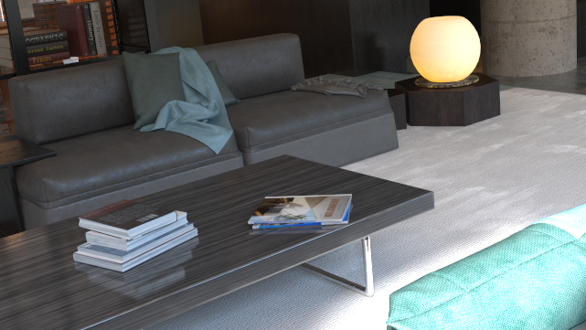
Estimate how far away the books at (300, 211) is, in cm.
282.0
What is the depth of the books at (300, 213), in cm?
281.8
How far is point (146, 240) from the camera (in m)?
2.558
